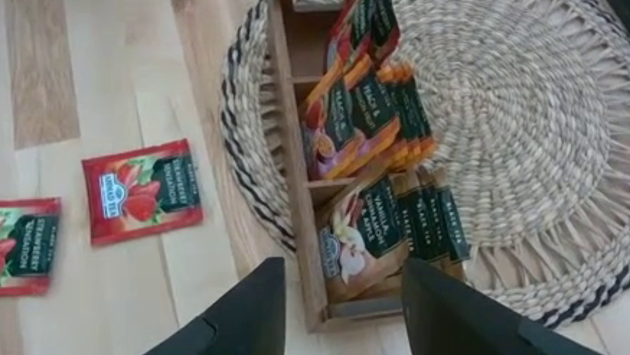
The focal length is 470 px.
3D dist the surface at x=444, y=2 to the surface at x=6, y=185 (centimeters)	38.7
3D dist the surface at x=349, y=3 to the surface at x=180, y=98 (centimeters)	14.6
3D dist the surface at x=460, y=274 to the surface at x=144, y=33 (centimeters)	30.8
the surface at x=460, y=274 camera distance (centimeters)	24.9
the surface at x=315, y=305 observed depth (centimeters)	25.7
camera-to-surface at x=349, y=3 distance (centimeters)	34.4
camera range to the surface at x=144, y=33 (centimeters)	38.5
